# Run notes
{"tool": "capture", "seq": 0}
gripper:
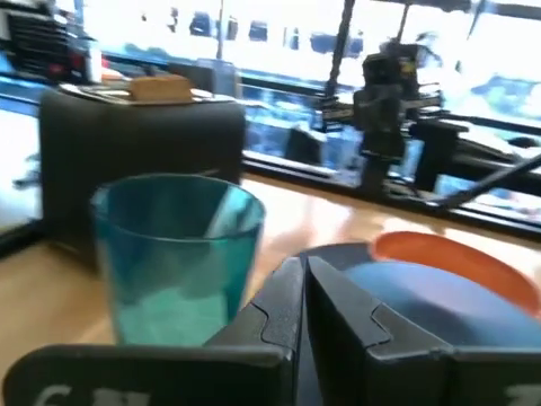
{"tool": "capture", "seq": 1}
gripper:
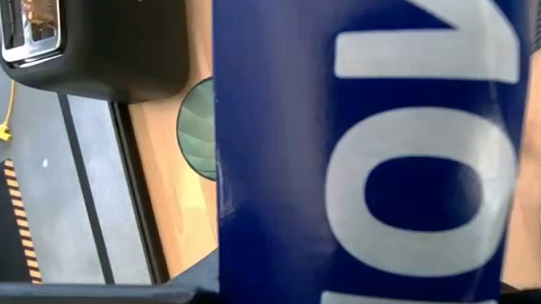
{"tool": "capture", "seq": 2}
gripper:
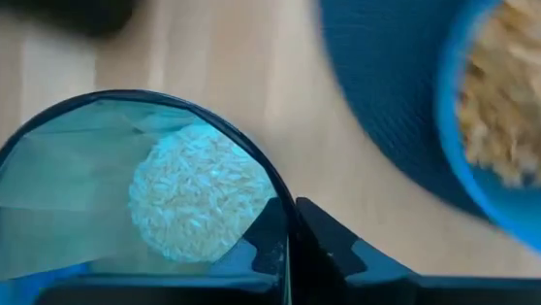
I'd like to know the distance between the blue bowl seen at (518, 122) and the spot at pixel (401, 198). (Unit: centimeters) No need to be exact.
Approximately 8 centimetres.
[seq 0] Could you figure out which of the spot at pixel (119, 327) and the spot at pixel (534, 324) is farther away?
Probably the spot at pixel (534, 324).
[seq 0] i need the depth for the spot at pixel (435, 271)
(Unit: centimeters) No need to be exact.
Close to 36 centimetres.
